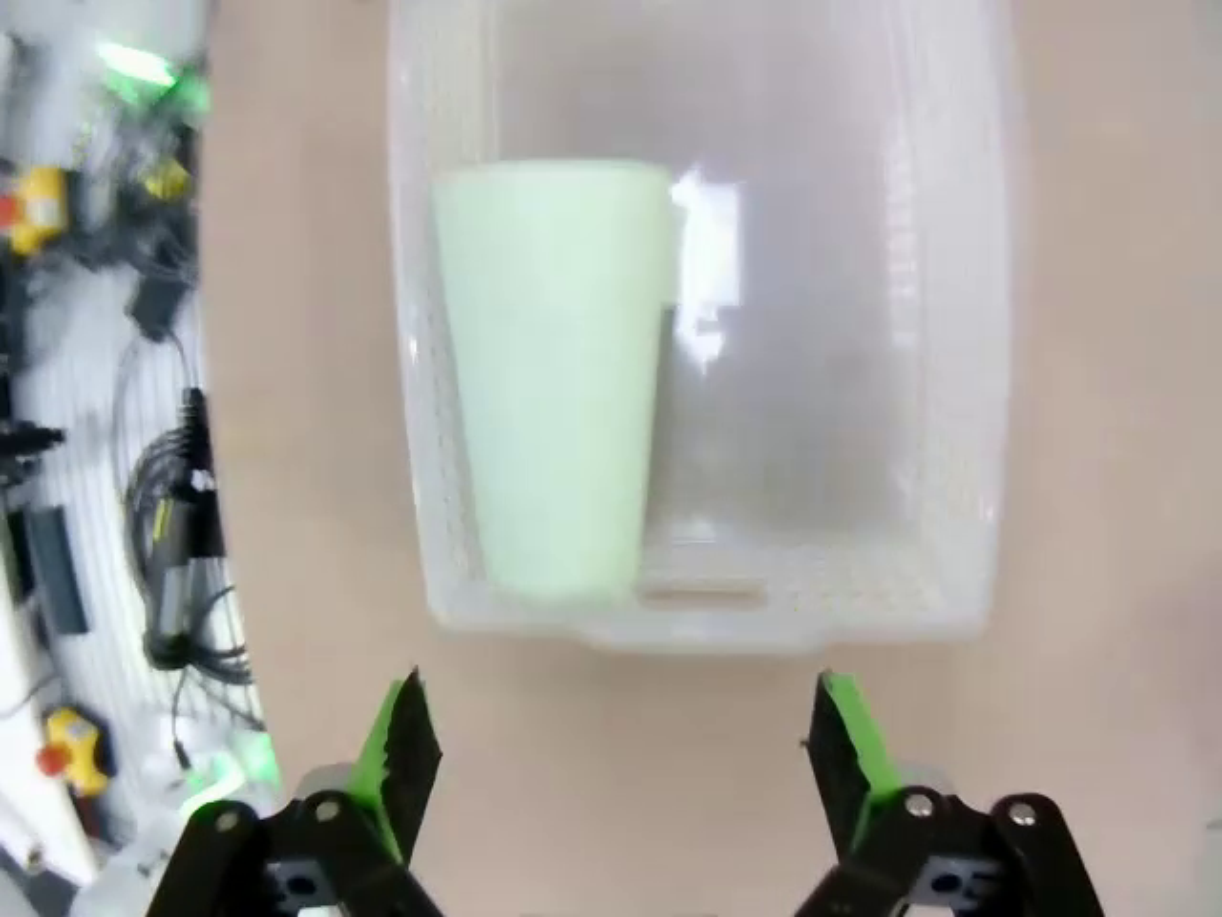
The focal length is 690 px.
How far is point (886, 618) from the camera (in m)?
0.30
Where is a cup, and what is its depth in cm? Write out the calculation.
Location: (558, 365)
Endpoints: (458, 392), (658, 372)
Apparent size = √((658 − 458)² + (392 − 372)²) = 201 px
Real size ≈ 6.9 cm
Distance from the camera = focal length × real size / apparent size = 690 × 6.9 / 201 = 23.7 cm
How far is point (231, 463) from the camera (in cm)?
37.2
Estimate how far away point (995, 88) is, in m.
0.25
